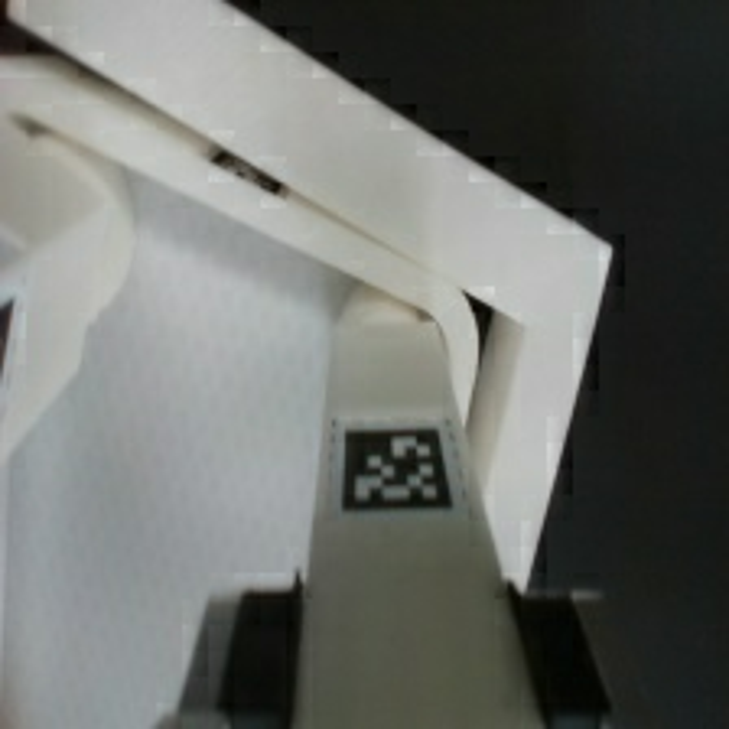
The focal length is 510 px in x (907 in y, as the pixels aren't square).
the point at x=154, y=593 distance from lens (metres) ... 0.197
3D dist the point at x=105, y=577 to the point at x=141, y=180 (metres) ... 0.087
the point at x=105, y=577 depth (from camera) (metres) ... 0.195
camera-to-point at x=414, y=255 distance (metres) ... 0.152
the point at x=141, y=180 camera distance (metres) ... 0.170
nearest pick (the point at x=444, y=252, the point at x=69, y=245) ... point at x=69, y=245
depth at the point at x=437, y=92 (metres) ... 0.169
